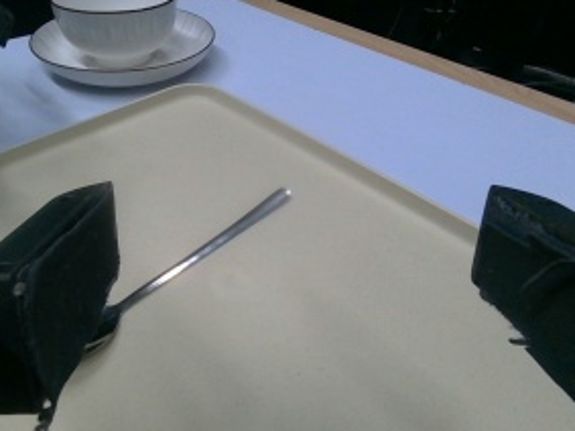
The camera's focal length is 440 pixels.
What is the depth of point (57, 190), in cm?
30.0
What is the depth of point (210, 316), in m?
0.228
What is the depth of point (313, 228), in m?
0.280
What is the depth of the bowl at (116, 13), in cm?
39.1
